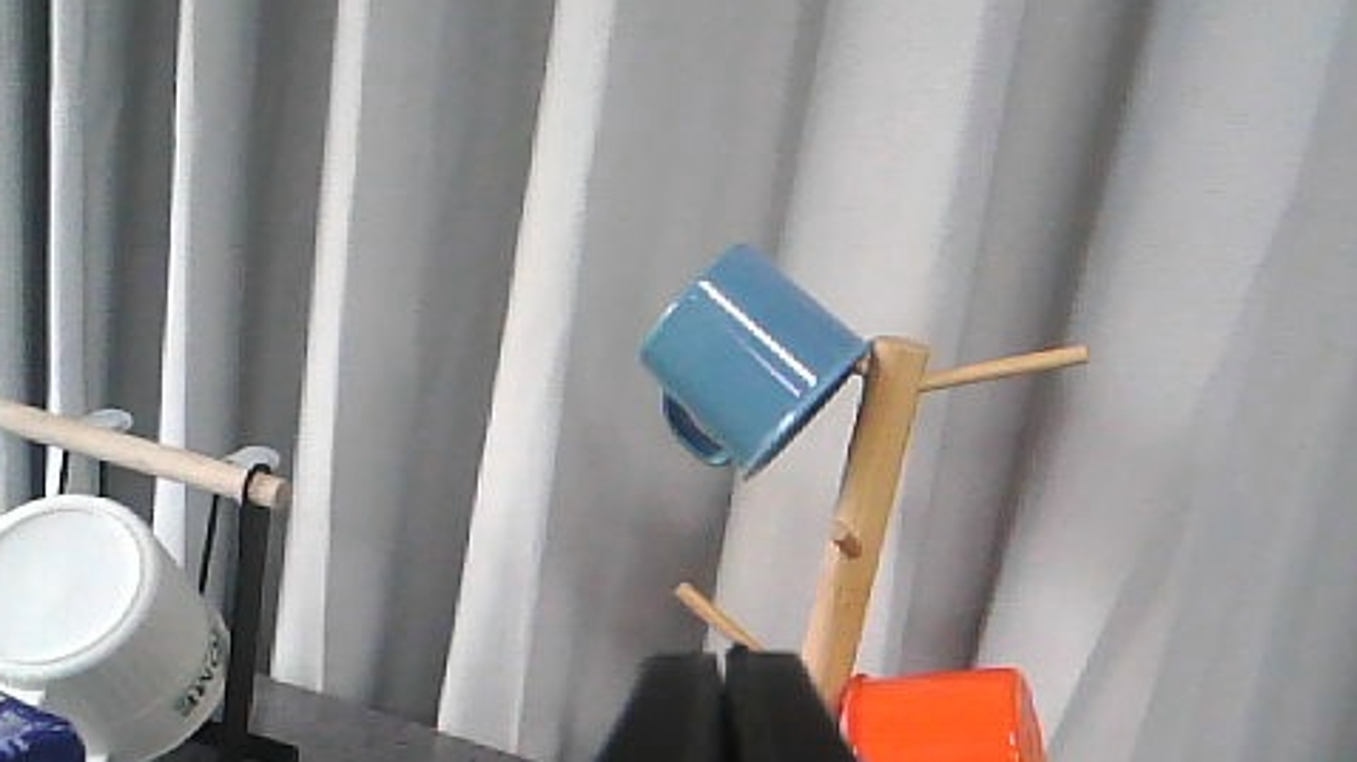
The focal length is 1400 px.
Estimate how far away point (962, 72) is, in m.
0.599
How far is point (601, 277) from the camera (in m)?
0.670
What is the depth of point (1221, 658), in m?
0.637
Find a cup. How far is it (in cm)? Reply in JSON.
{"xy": [746, 356], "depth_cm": 53.0}
